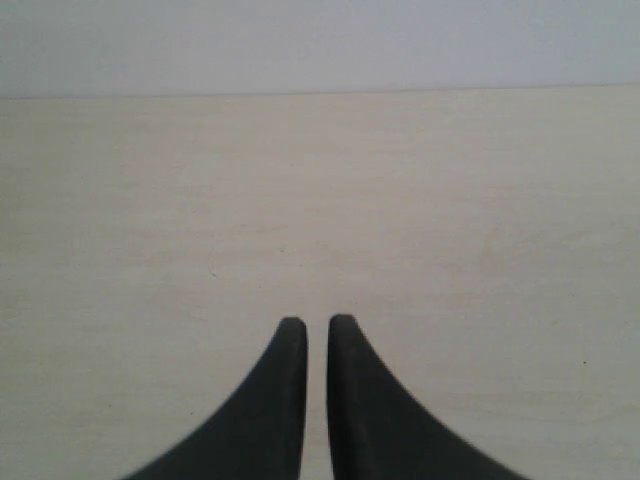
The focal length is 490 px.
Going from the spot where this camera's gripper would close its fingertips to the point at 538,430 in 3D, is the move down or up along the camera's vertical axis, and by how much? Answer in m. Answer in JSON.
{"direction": "down", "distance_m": 0.085}

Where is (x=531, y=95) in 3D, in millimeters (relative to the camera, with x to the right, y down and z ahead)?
(267, -156, 622)

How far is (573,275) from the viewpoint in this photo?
1.210 ft

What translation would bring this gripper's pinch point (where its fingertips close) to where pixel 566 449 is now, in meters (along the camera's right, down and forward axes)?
(0.133, 0.091, 0.146)

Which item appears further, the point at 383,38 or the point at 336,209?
the point at 383,38

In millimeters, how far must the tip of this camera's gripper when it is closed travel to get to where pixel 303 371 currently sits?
28

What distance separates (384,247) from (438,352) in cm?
10.7

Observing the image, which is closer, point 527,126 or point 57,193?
point 57,193

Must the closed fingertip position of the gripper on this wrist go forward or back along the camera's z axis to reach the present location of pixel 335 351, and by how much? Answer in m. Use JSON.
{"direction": "back", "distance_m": 0.022}

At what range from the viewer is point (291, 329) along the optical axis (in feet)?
0.355

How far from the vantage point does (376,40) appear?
0.610 m

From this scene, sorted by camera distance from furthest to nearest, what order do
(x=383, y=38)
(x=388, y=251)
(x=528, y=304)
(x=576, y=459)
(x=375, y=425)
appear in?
(x=383, y=38) > (x=388, y=251) > (x=528, y=304) > (x=576, y=459) > (x=375, y=425)

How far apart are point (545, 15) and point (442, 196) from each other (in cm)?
29.6

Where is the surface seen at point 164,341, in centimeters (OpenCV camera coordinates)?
(-10.4, 8.2, 33.3)

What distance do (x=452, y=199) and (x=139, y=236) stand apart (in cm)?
27.9

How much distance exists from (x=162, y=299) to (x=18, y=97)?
0.484m

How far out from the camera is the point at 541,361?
311 mm

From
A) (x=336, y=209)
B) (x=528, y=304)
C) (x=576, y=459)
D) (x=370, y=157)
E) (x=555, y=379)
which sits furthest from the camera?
(x=370, y=157)

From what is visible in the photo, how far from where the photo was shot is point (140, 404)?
29.6 centimetres

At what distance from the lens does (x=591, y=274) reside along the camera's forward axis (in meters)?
0.369

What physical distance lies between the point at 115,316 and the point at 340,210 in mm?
203

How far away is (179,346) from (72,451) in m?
0.082

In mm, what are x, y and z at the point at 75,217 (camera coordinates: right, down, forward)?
(-220, -2, 449)

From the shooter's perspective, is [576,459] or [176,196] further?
[176,196]

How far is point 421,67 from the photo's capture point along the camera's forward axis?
2.062 feet

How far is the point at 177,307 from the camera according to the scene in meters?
0.358

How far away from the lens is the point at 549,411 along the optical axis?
28.4 centimetres
